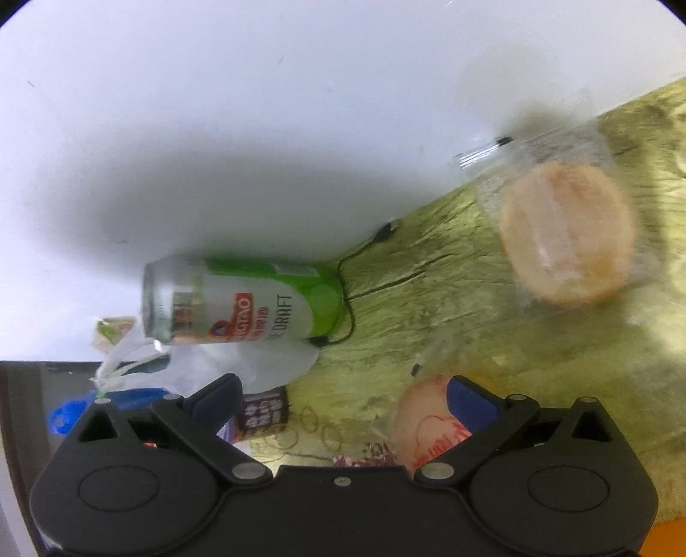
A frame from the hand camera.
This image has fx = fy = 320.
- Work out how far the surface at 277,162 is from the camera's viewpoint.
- The surface at 277,162 appears at a camera distance of 15.2 cm.
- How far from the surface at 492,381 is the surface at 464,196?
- Going straight from the surface at 464,196 to the surface at 492,381 covers 12.2 cm.
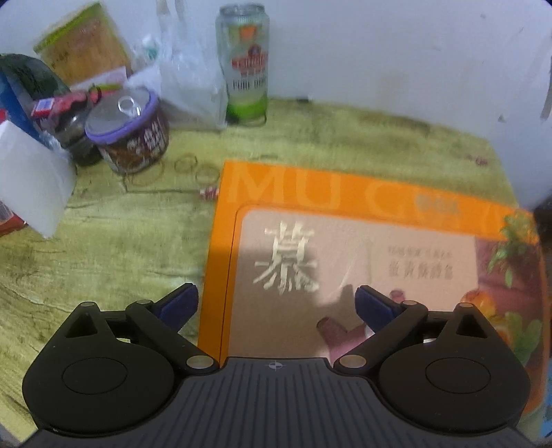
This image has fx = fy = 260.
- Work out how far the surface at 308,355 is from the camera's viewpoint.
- The surface at 308,355 appears at a camera distance of 15.7 cm.
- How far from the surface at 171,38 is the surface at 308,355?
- Going straight from the surface at 308,355 to the surface at 171,38 covers 32.8 cm.
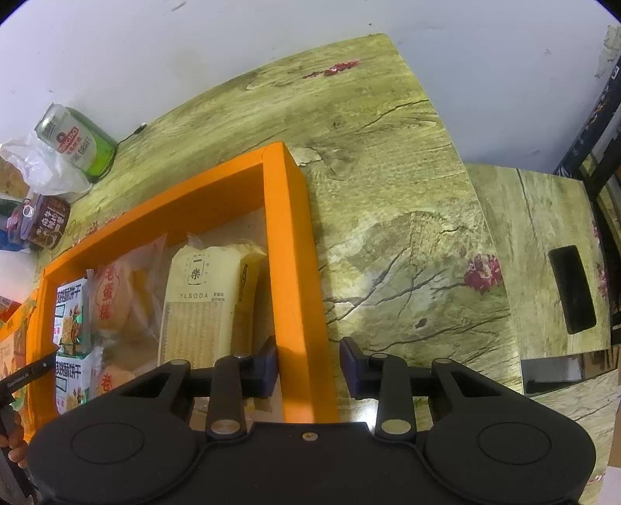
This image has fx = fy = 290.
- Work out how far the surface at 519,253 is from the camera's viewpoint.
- The surface at 519,253 appears at a camera distance of 44.1 cm.
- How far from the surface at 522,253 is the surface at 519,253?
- Going straight from the surface at 519,253 to the surface at 522,253 covers 0.9 cm.
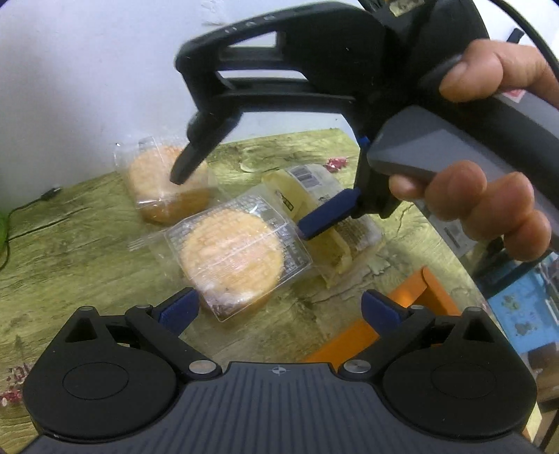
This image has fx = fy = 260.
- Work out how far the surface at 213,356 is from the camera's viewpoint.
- The surface at 213,356 appears at a camera distance of 16.2 cm.
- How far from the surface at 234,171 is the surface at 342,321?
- Going straight from the surface at 342,321 to the surface at 234,171 covers 18.4 cm.
